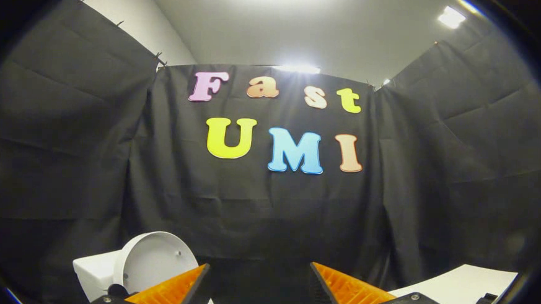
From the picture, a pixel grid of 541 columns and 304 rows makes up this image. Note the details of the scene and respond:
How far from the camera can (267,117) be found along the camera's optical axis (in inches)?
52.77

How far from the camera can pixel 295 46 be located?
257.2cm

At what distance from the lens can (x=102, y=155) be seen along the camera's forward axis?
0.853m

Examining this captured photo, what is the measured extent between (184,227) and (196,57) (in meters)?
3.078

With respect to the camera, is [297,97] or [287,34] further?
[287,34]

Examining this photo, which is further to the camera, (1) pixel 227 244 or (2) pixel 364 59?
(2) pixel 364 59

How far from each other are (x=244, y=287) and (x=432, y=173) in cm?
125.1

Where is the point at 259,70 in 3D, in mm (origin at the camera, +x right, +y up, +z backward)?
(-86, 765, -1537)

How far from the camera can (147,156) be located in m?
1.072

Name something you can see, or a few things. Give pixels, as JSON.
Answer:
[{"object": "tank", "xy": [96, 272]}]

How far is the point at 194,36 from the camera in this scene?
2387 millimetres

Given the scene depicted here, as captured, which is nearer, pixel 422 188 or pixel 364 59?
pixel 422 188

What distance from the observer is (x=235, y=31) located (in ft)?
7.677

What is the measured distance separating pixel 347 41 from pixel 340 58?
0.400m

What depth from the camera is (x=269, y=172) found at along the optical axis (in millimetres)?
1159

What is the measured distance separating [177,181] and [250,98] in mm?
813

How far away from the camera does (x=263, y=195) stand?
109.3cm

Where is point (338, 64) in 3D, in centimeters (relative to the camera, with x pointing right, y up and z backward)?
(104.9, 160.9, -279.6)
